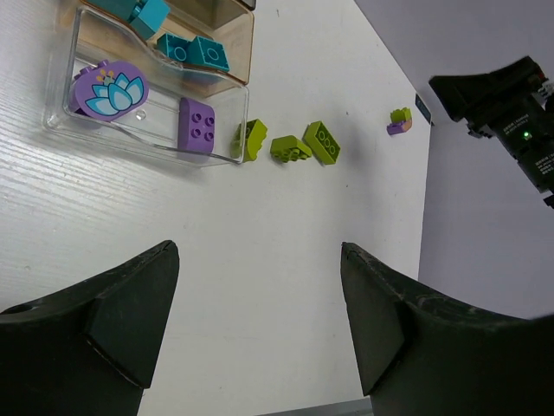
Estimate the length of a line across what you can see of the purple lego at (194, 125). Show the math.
Physical size ≈ 3.6 cm
Edges: (178, 124), (213, 127)
Size in pixels = √((213 − 178)² + (127 − 124)²) = 35 px
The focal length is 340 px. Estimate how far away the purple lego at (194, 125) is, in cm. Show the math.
Depth = focal length × physical size / size in pixels = 340 × 3.6 / 35 = 35.0 cm
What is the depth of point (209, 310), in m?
0.379
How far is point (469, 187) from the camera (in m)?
0.846
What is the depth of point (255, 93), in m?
0.440
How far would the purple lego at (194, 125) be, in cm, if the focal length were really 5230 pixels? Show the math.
Depth = focal length × physical size / size in pixels = 5230 × 3.6 / 35 = 537.9 cm
